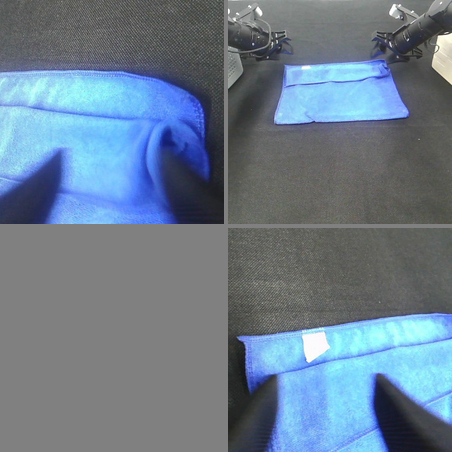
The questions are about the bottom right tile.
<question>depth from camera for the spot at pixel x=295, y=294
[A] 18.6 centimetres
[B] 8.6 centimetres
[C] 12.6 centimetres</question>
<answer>A</answer>
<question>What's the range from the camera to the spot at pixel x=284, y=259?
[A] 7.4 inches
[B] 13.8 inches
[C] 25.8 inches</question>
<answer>A</answer>
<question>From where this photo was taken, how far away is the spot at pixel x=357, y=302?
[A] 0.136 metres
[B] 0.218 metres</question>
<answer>B</answer>
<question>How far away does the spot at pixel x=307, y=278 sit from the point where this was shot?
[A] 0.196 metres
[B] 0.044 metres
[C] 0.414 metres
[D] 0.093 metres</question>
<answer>A</answer>
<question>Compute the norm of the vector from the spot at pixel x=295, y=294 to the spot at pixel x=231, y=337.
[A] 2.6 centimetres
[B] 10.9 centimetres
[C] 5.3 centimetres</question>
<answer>C</answer>
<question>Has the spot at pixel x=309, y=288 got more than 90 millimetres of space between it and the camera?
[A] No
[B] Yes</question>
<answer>B</answer>
